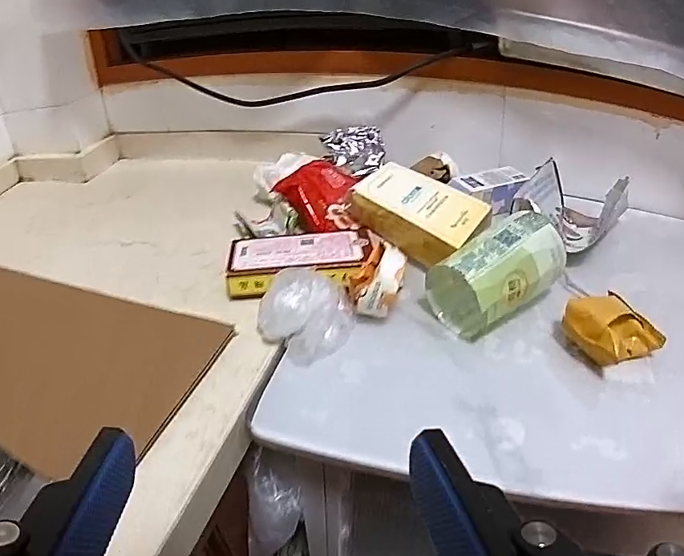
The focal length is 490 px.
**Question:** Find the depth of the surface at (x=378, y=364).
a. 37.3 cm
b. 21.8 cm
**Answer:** a.

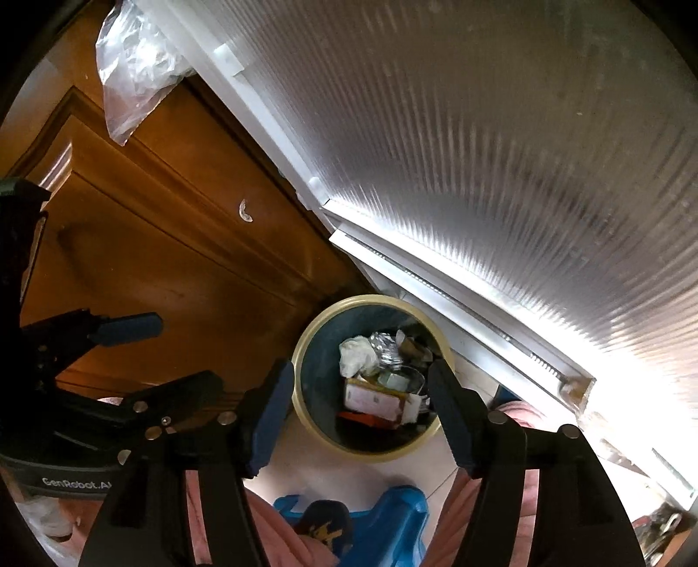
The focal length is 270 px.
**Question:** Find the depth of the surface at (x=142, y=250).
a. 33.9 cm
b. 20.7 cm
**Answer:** b.

